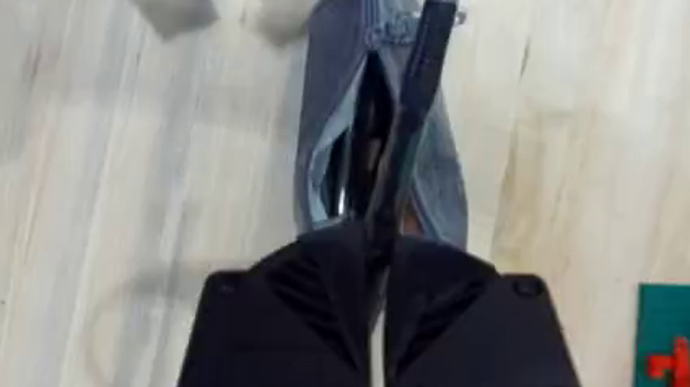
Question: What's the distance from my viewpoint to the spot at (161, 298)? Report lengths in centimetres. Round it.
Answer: 41

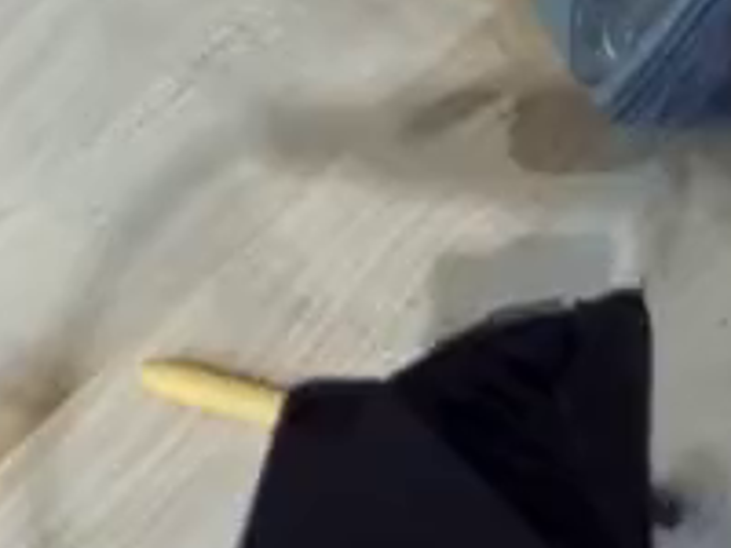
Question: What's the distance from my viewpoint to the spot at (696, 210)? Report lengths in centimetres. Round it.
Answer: 36

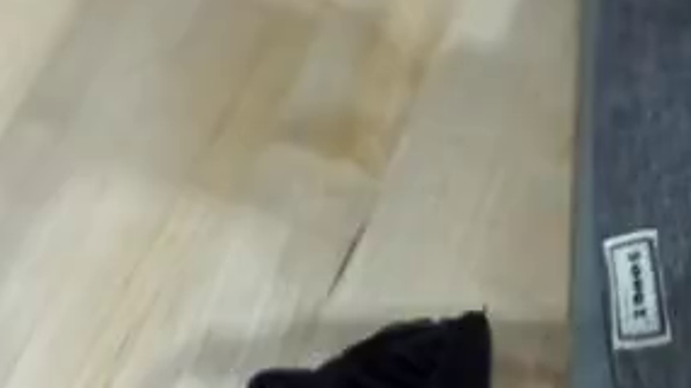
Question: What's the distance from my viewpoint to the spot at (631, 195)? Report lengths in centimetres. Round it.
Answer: 28

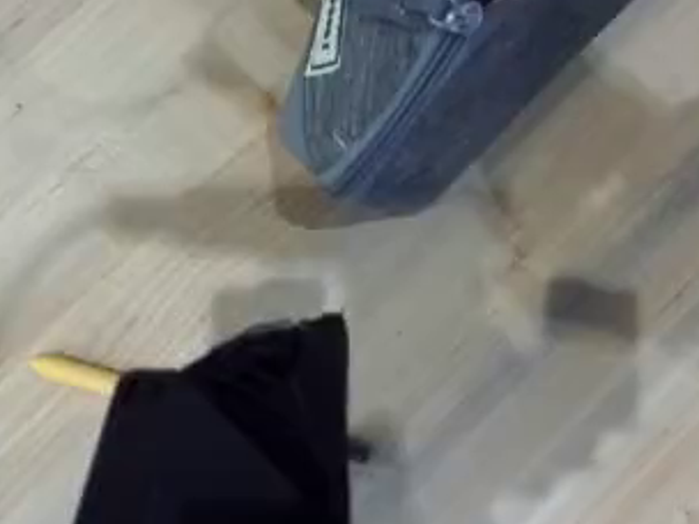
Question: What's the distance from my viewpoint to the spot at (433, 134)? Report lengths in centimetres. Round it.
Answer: 31

